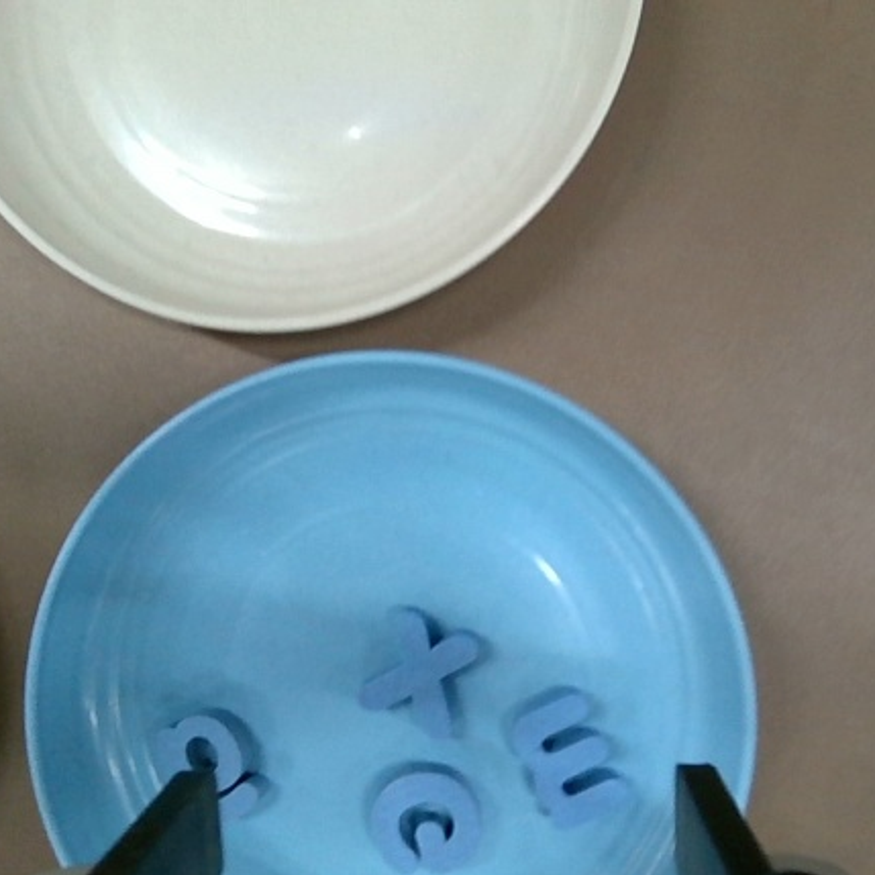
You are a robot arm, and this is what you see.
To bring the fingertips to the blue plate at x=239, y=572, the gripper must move 2.5 inches left, 1.2 inches up and 2.6 inches forward.
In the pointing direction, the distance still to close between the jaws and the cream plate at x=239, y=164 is 3.1 inches.
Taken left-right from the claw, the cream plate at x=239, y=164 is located 2.5 inches left.
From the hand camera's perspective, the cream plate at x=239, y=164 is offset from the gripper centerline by 5.7 inches up.
